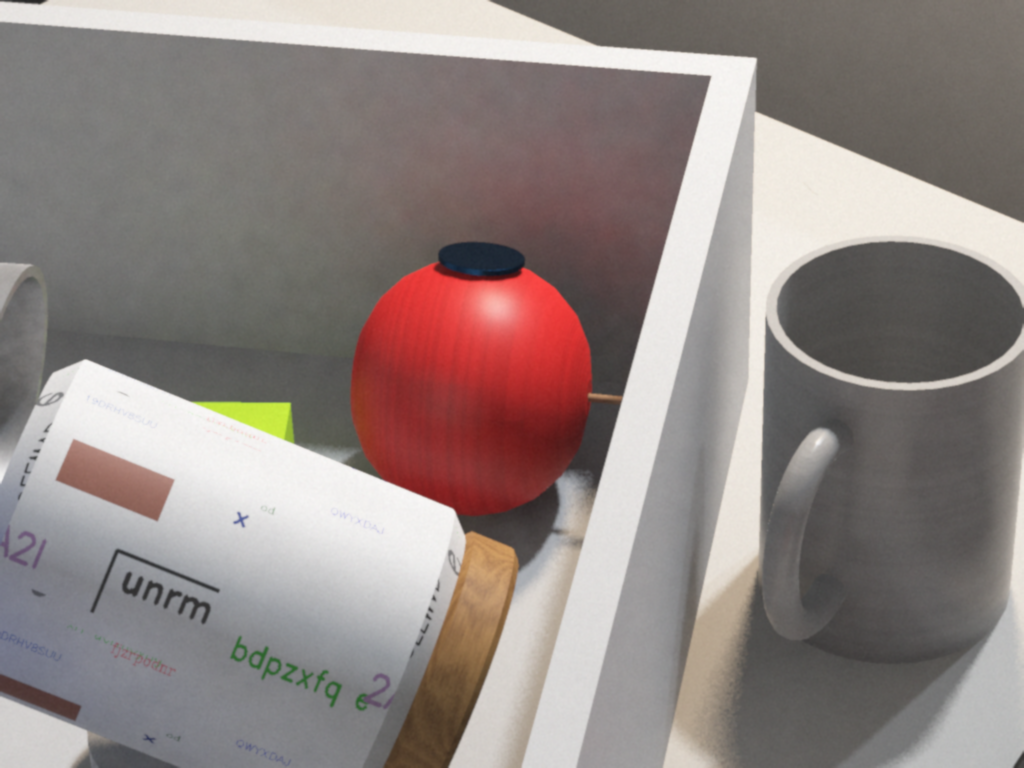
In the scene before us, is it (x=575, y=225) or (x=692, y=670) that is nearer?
(x=692, y=670)

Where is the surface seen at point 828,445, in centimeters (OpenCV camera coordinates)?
(8.5, 1.6, 80.1)

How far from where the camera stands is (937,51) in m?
1.19

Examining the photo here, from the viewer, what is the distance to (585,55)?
89.9cm

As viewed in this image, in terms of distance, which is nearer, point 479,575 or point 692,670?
point 479,575

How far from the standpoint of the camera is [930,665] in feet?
2.81

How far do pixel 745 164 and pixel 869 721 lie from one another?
0.564 feet

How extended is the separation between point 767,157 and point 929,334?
0.22 m

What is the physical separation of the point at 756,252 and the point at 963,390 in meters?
0.23

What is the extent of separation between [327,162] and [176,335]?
0.09m

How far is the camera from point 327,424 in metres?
0.95

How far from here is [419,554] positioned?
0.74 metres

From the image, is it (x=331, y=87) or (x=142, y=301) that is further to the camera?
(x=142, y=301)

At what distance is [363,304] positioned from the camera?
0.96 m

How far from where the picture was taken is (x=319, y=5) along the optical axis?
117.2 cm

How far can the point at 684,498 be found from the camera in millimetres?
815

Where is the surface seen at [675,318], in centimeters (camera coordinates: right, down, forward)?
(4.3, -1.7, 78.9)

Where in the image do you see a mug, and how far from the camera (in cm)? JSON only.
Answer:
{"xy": [889, 449], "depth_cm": 81.0}
